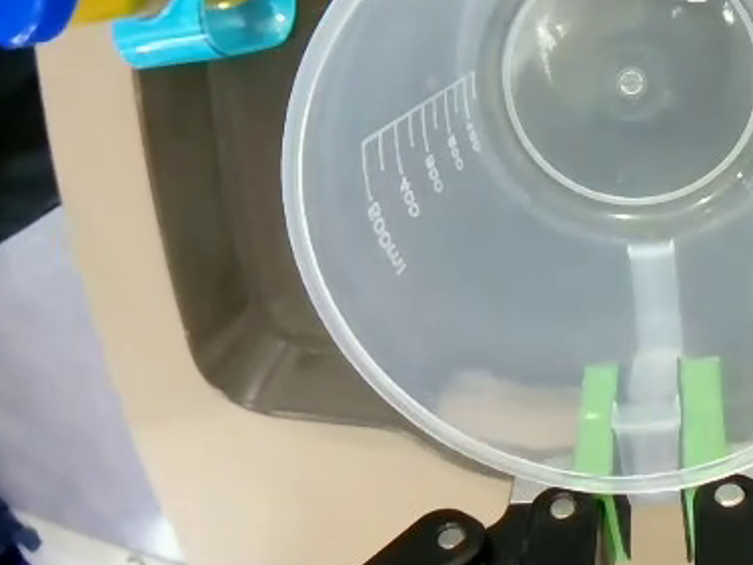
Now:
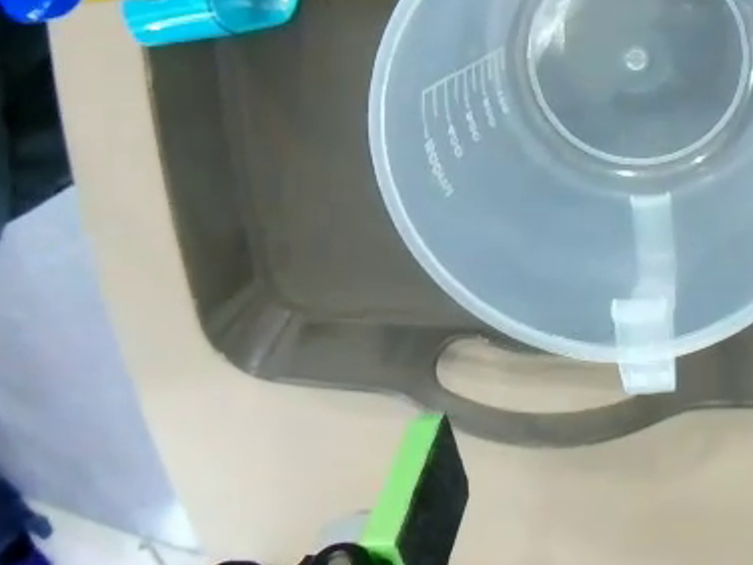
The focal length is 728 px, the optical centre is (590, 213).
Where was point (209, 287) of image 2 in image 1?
[201, 318]
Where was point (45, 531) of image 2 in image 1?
[33, 544]
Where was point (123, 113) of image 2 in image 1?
[111, 134]
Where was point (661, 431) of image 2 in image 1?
hidden
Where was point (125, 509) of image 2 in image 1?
[113, 523]
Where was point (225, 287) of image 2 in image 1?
[218, 318]
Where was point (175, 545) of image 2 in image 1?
[163, 559]
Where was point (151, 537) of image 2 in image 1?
[139, 551]
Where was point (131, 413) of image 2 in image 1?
[119, 427]
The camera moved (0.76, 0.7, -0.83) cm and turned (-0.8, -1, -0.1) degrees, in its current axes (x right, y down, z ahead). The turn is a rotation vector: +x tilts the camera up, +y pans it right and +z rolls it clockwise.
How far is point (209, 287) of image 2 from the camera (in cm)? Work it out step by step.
Same point in image 1: (201, 318)
Lens distortion: too large to triangulate
Estimated depth ~ 27.0 cm
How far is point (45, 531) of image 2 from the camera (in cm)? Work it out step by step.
Same point in image 1: (33, 544)
Lens distortion: too large to triangulate
Estimated depth ~ 188.1 cm
